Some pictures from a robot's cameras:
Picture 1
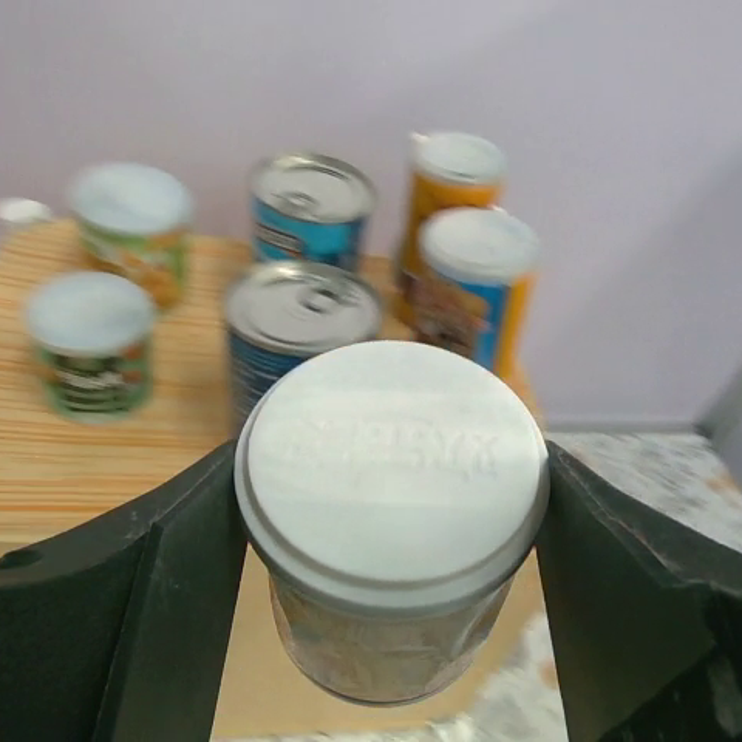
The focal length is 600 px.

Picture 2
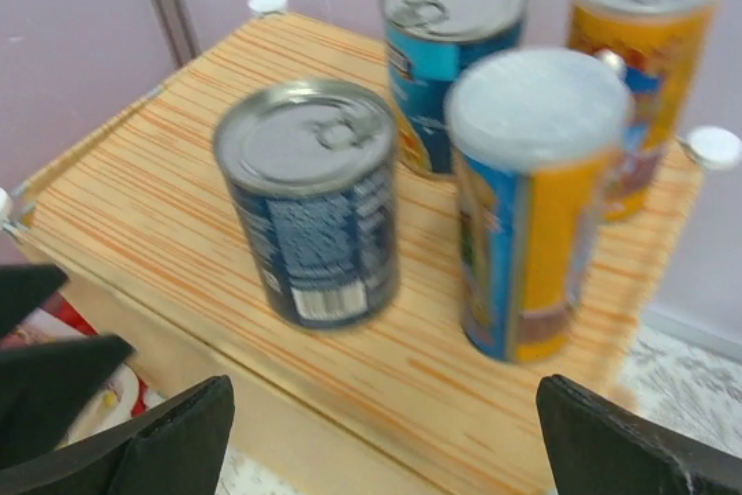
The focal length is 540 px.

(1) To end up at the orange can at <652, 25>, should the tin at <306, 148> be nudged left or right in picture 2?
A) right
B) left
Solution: A
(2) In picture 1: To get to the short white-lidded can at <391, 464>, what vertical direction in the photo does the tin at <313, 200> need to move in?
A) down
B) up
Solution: A
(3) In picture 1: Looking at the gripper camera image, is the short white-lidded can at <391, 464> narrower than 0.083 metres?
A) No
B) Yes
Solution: B
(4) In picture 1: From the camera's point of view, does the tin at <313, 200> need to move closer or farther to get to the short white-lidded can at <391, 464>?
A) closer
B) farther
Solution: A
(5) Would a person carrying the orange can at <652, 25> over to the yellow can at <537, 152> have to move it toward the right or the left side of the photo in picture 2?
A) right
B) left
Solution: B
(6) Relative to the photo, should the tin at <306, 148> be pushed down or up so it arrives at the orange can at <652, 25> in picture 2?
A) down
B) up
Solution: B
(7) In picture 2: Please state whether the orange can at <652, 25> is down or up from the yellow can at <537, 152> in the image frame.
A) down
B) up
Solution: B
